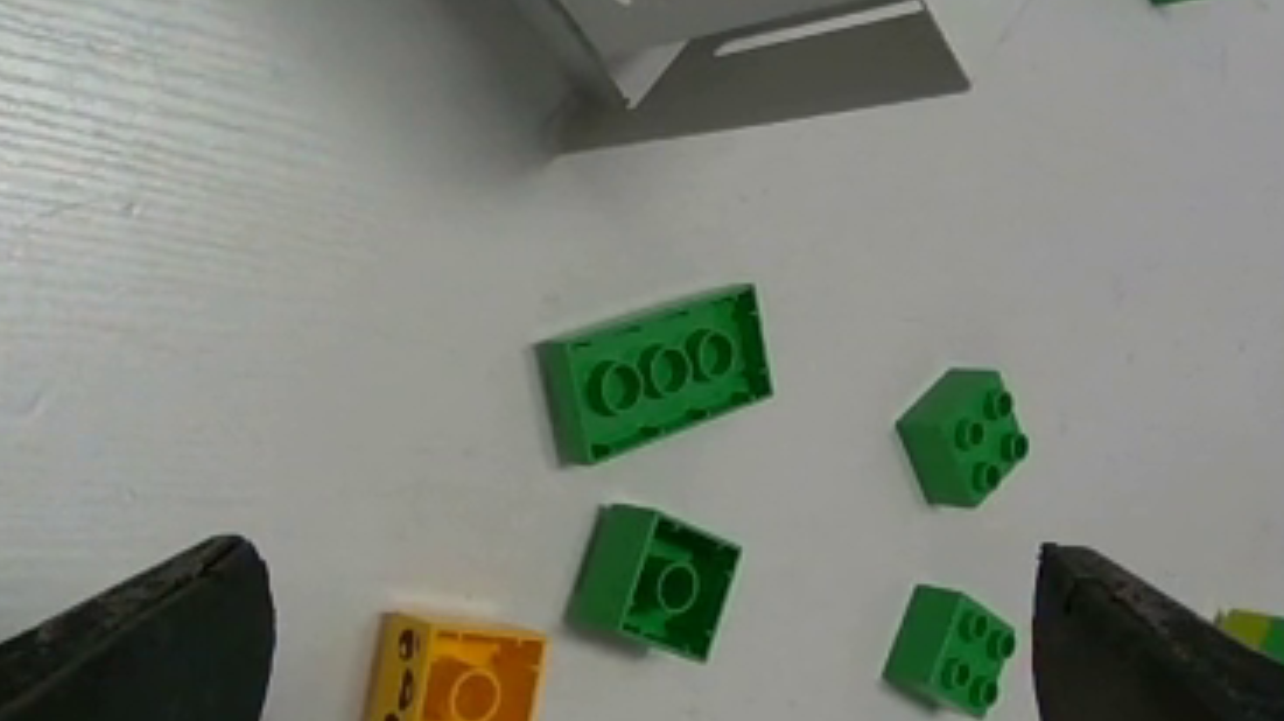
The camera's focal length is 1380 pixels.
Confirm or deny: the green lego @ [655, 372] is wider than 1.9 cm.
Yes.
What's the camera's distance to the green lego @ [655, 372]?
About 35.0 cm.
